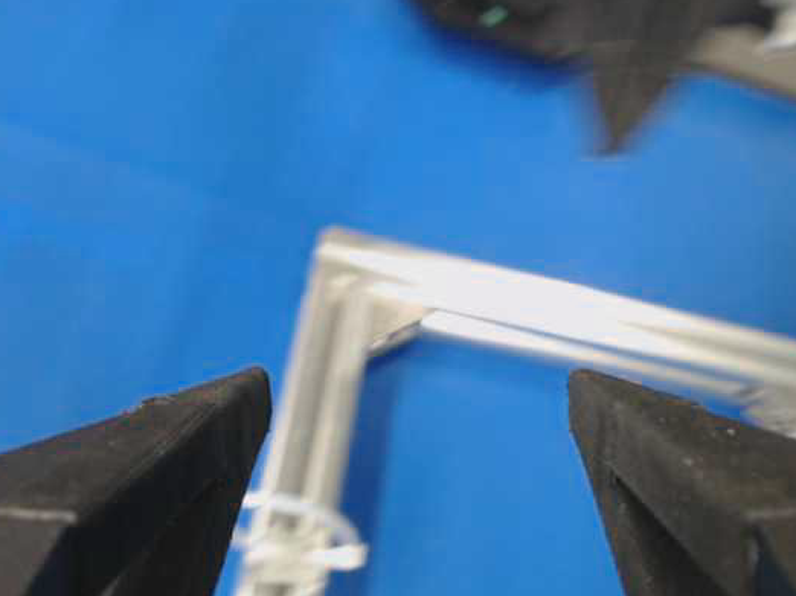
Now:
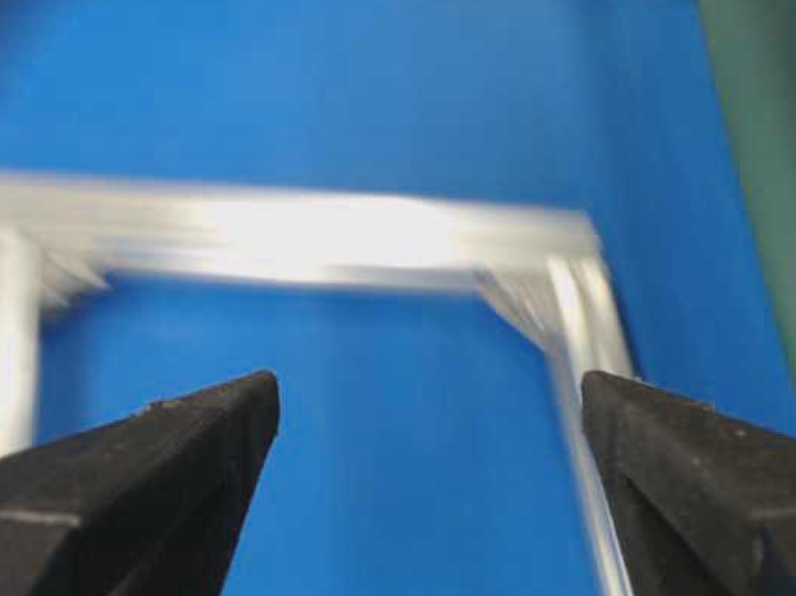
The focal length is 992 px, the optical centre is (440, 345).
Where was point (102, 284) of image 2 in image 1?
[418, 341]
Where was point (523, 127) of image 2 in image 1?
[785, 255]
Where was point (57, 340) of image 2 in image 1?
[376, 384]
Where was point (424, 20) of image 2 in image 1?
[699, 149]
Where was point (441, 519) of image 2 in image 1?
out of view
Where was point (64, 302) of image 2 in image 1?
[386, 352]
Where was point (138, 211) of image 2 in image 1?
[452, 281]
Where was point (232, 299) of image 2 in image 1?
[519, 371]
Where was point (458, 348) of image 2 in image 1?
hidden
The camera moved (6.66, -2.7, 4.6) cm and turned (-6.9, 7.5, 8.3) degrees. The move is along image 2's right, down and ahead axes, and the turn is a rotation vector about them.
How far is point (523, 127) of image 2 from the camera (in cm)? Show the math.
Same point in image 1: (785, 255)
Lens distortion: small
Corrected for the turn = (785, 255) rotated by (6.9, -7.5, -8.3) degrees = (626, 99)
Shift in x = 626 - 523 = 103 px
Pixels from centre = 626 - 440 = 186 px
Depth = (focal length × move right - pixels from centre × move ahead) / shift = (992 × 6.66 - 186 × 4.6) / 103 = (6606.72 - 855.6) / 103 = 5751.12 / 103 = 55.8 cm
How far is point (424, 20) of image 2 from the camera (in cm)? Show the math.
Same point in image 1: (699, 149)
Lens distortion: small
Corrected for the turn = (699, 149) rotated by (6.9, -7.5, -8.3) degrees = (531, 1)
Shift in x = 531 - 424 = 107 px
Pixels from centre = 531 - 440 = 91 px
Depth = (focal length × move right - pixels from centre × move ahead) / shift = (992 × 6.66 - 91 × 4.6) / 107 = (6606.72 - 418.6) / 107 = 6188.12 / 107 = 57.8 cm
